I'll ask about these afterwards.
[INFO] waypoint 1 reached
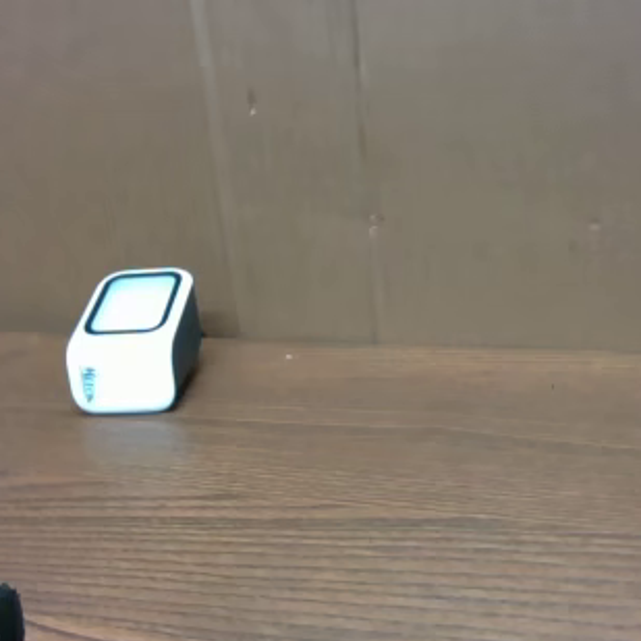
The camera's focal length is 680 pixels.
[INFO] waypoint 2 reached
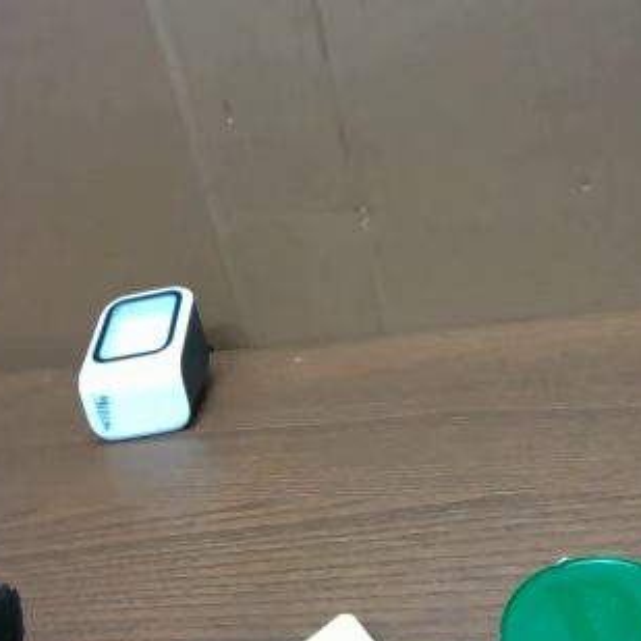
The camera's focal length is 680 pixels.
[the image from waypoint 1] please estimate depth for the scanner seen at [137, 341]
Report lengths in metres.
0.541 m
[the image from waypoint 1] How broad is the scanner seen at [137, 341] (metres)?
0.107 m
